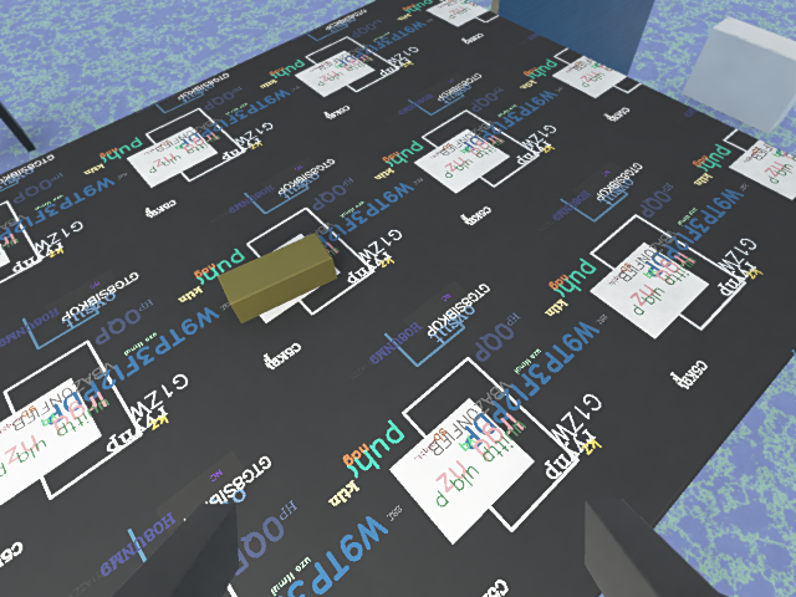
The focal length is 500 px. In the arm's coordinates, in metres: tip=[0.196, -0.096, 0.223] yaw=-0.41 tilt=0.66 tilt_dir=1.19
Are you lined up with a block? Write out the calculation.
Block: pixel (277, 277)
Spot straight below the gripper: (418, 591)
Gap right in the picture ≈ -0.107 m
Gap up in the picture ≈ 0.217 m
Picture right, in the arm's axes = (cos(yaw), sin(yaw)) = (cos(-0.41), sin(-0.41)) = (0.917, -0.399)
Picture up, in the arm's axes = (-sin(yaw), cos(yaw)) = (0.399, 0.917)
Move = gap right · picture right + gap up · picture up = -0.107 · (0.917, -0.399) + 0.217 · (0.399, 0.917) = (-0.012, 0.242) m
Target = tip + move = (0.196, -0.096) + (-0.012, 0.242) = (0.184, 0.146) m
Distance to move = √((-0.012)² + 0.242²) = 0.242 m
Lined up (within 0.02 m)? 0.242 ≥ 0.02, so no
